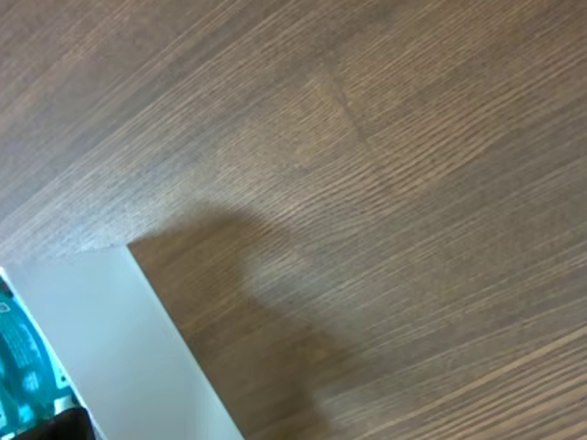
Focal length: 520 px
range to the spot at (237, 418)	0.371 m
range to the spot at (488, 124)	0.301 m
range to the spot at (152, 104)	0.378 m
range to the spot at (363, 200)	0.330 m
